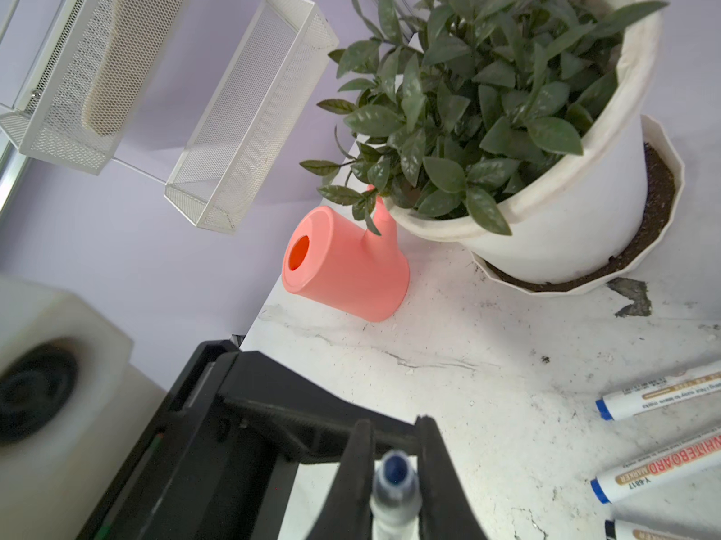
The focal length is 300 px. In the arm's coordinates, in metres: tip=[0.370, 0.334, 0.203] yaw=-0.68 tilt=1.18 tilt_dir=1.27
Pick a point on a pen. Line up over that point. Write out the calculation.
Pen: at (394, 486)
Spot straight below the gripper: (564, 452)
Error right in the picture: about 0.020 m, ignoring height (the point only appears left of the landing spot because of the viewpoint)
Error up in the picture: about -0.011 m
Picture right, in the arm's axes = (cos(yaw), sin(yaw)) = (cos(-0.68), sin(-0.68)) = (0.778, -0.629)
Picture up, in the arm's axes = (-sin(yaw), cos(yaw)) = (0.629, 0.778)
Move = error right * picture right + error up * picture up = 0.020 * (0.778, -0.629) + (-0.011) * (0.629, 0.778) = (0.009, -0.021) m
Target = tip + move = (0.370, 0.334) + (0.009, -0.021) = (0.379, 0.313) m
Distance to move = sqrt(0.009^2 + (-0.021)^2) = 0.023 m
Lined up to begin with (within 0.02 m)? 0.023 >= 0.02, so no
